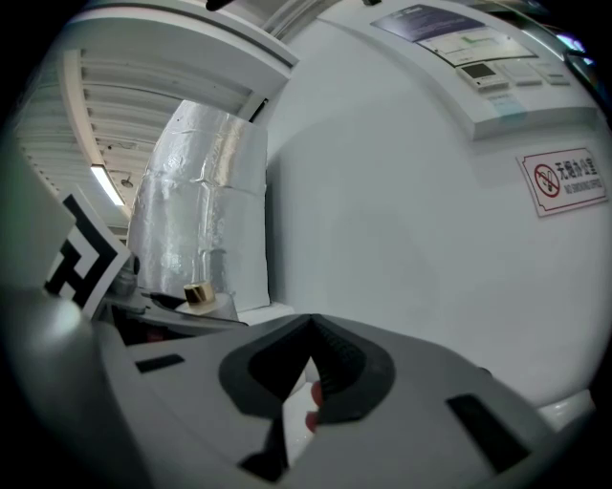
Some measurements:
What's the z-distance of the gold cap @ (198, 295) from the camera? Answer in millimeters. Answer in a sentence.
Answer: The camera is separated from the gold cap @ (198, 295) by 115 mm.
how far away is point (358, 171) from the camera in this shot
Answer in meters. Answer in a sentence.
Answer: In camera coordinates, point (358, 171) has a depth of 0.322 m.
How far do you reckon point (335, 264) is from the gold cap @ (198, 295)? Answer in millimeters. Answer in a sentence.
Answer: The distance separating point (335, 264) and the gold cap @ (198, 295) is roughly 289 mm.
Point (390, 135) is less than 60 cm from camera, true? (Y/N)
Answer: Y
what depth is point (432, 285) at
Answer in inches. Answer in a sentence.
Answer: From the lens, point (432, 285) is about 8.0 in away.
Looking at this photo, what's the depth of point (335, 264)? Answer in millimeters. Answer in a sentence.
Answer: Point (335, 264) appears at a camera distance of 348 mm.
